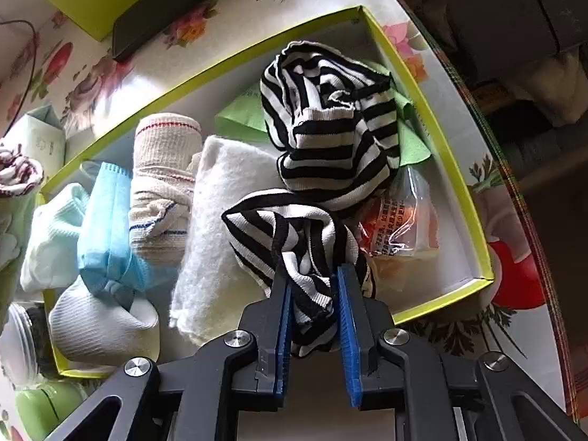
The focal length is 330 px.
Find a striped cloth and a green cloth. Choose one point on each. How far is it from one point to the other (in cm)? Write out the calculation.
Striped cloth: at (331, 113), depth ≈ 12.2 cm
Green cloth: at (239, 120), depth ≈ 18.1 cm
Gap in the image plane ≈ 5.0 cm
Depth gap = 18.1 - 12.2 = 5.9 cm
Distance = √(gap in the image plane² + depth gap²) = √(5.0² + 5.9²) = 7.7 cm
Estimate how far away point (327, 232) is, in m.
0.117
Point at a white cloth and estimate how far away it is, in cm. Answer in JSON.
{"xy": [92, 329], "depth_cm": 13.8}
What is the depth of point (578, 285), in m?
0.506
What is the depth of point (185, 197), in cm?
14.9
